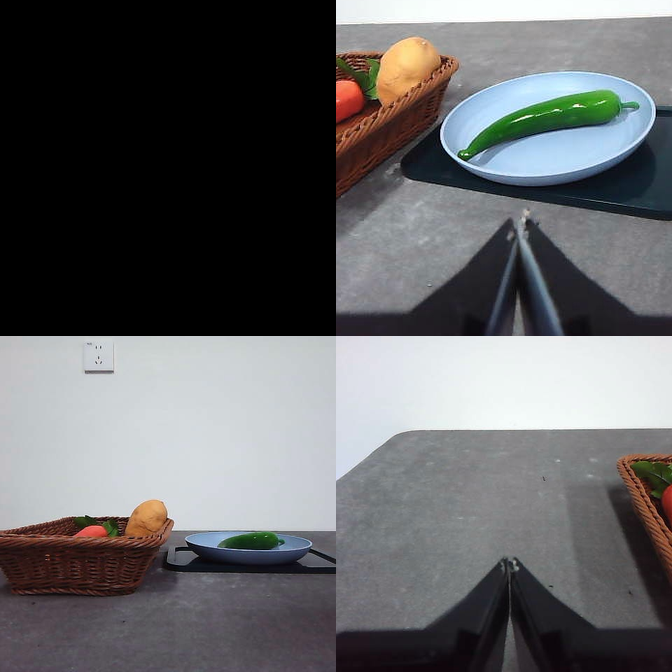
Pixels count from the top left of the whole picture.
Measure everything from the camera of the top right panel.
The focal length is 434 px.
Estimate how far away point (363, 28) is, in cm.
90.1
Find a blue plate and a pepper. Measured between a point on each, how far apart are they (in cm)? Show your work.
Blue plate: pixel (493, 158), depth ≈ 39.5 cm
Pepper: pixel (545, 118), depth ≈ 40.7 cm
Offset across the image ≈ 6.1 cm
Depth offset = 40.7 - 39.5 = 1.2 cm
Straight-line distance = sqrt(offset across the image^2 + depth offset^2) = sqrt(6.1^2 + 1.2^2) = 6.2 cm
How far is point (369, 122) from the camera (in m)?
0.372
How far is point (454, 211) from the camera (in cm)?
35.0
